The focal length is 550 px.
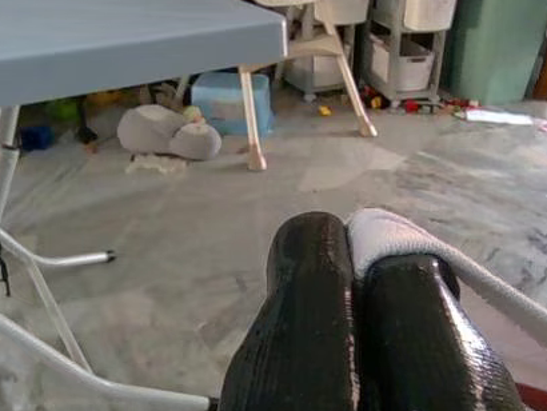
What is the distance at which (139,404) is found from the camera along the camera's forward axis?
102.2cm

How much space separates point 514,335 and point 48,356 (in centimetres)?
85.1

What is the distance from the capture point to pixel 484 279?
0.084 metres

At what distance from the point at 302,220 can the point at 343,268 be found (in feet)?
0.055

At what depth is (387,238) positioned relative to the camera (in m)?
0.082

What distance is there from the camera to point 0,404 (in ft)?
3.357

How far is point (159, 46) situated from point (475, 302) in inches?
20.37

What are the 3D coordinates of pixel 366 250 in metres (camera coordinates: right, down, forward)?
(0.014, 0.007, 0.082)

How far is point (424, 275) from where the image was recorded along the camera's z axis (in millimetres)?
76

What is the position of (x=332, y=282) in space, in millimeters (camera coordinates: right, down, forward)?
(8, 11, 75)

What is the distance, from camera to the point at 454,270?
0.083 metres

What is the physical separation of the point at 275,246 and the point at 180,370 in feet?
3.476

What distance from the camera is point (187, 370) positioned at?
3.569 feet

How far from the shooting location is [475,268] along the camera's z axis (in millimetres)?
86

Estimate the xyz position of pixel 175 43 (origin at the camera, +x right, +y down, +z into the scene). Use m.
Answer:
(-0.099, -0.165, 0.564)

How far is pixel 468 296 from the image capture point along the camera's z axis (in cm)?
9.2
